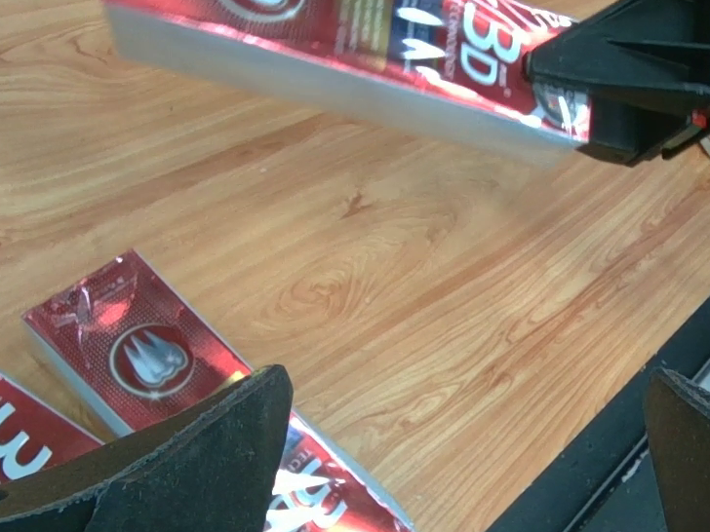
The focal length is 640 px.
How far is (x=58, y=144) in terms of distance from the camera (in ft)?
1.255

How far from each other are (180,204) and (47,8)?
15.1cm

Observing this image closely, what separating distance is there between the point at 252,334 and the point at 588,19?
232 mm

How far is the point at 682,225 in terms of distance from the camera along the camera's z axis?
502mm

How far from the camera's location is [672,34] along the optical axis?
27.8 centimetres

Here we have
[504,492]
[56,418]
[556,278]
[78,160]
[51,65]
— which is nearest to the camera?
[56,418]

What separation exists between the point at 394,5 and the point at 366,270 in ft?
0.556

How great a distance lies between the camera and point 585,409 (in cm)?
38.9

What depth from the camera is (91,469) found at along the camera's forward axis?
0.092 m

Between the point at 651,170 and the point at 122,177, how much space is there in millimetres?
411

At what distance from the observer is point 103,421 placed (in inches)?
11.16

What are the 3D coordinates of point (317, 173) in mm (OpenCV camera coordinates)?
(-22, -58, 421)

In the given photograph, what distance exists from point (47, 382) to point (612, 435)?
325 mm

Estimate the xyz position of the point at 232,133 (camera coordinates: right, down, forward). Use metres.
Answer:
(-0.073, -0.081, 0.418)

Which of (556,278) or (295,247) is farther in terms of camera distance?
(556,278)

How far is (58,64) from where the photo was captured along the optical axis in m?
0.407

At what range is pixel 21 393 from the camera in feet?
0.915

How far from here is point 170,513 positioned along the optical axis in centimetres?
9.4

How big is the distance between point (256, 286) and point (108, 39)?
184mm

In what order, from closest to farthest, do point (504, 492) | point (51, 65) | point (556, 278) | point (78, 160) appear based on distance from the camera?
point (504, 492) → point (78, 160) → point (51, 65) → point (556, 278)

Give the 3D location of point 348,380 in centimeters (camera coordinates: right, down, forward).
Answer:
(-0.2, 6.4, 35.8)

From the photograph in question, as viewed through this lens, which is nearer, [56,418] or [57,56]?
[56,418]
